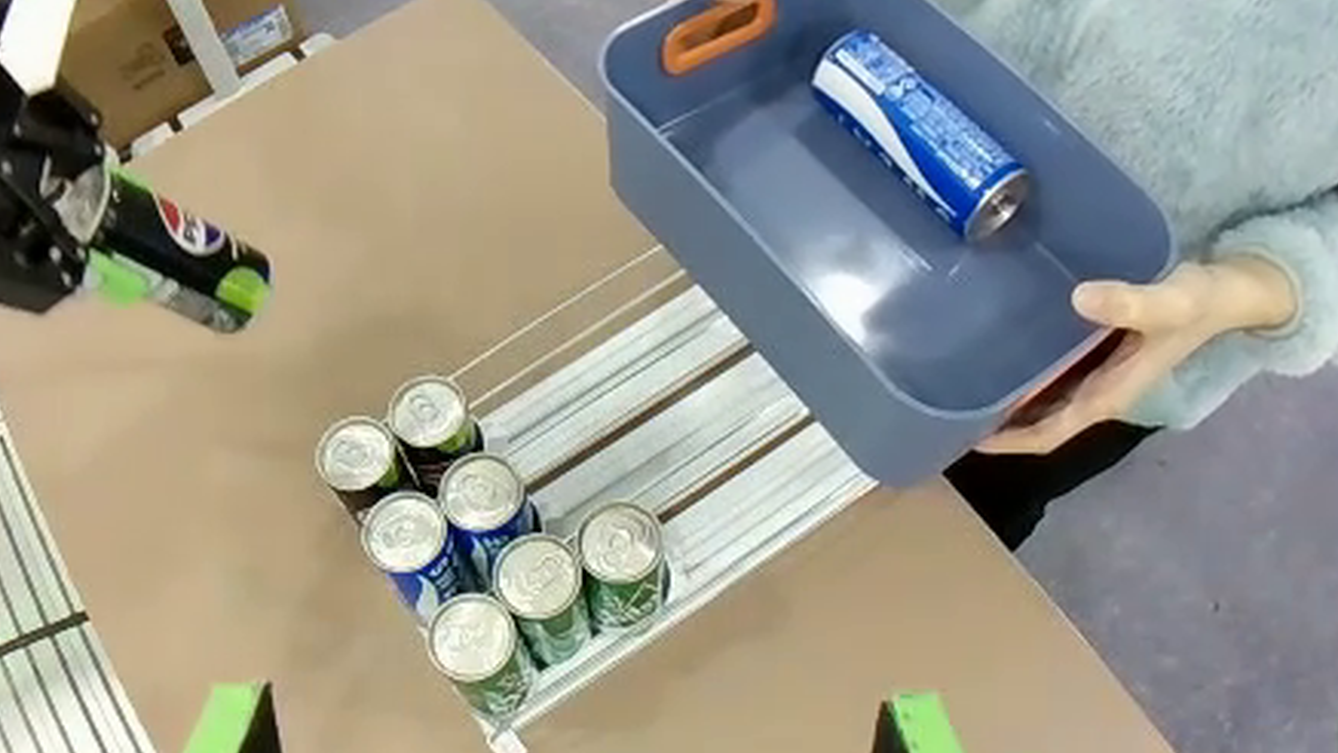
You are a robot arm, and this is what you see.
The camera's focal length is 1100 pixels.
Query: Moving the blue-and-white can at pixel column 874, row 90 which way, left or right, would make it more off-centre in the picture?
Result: Right
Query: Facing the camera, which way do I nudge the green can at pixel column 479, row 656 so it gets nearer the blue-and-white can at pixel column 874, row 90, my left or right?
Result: Left
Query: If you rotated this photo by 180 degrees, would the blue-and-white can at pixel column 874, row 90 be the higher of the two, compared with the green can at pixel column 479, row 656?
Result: No
